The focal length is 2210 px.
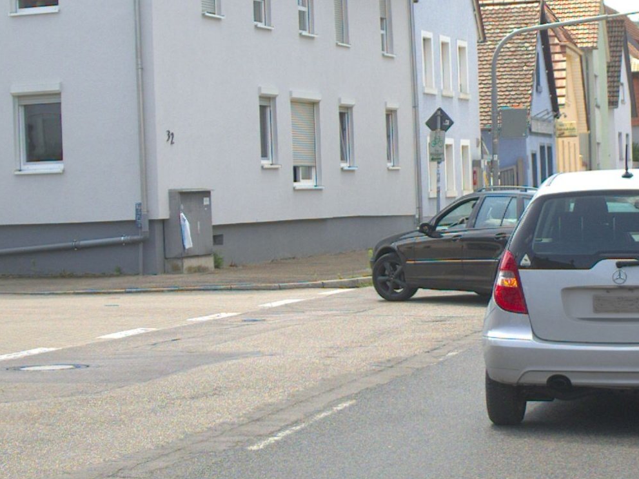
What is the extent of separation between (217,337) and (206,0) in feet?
51.2

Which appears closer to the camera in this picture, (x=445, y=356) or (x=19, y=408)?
(x=19, y=408)

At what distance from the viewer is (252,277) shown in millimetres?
34968

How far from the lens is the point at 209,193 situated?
3655 centimetres

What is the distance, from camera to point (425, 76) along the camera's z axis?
50229mm

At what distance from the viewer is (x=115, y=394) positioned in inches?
632

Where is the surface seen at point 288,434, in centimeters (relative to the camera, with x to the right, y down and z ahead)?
(-19, 119, 1354)

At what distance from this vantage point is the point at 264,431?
13851mm

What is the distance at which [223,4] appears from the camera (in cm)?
3791

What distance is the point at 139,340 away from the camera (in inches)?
892

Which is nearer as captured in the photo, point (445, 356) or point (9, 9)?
point (445, 356)

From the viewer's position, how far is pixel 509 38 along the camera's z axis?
67.2 m

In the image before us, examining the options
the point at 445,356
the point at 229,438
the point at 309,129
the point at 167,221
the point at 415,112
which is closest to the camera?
the point at 229,438

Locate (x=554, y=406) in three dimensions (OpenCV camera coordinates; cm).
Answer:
(145, 102, 1362)

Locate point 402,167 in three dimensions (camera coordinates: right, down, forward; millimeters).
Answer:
(1798, -1554, 48151)

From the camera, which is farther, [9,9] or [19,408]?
[9,9]

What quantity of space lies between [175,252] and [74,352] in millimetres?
15340

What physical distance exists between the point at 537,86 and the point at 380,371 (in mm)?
48389

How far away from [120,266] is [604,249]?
23.9 m

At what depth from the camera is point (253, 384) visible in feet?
55.1

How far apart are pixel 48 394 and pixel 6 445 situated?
335cm

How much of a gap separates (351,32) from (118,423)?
31482 mm

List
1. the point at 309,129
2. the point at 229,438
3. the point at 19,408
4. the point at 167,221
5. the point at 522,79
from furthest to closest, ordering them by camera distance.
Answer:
the point at 522,79 → the point at 309,129 → the point at 167,221 → the point at 19,408 → the point at 229,438
